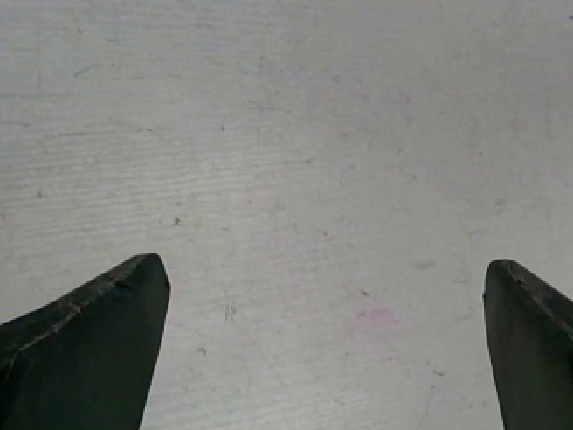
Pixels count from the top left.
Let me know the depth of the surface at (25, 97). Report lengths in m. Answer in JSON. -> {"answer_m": 0.277}
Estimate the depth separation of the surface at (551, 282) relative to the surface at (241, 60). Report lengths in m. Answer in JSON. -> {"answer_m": 0.056}
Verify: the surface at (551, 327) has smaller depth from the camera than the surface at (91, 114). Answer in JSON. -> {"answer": true}
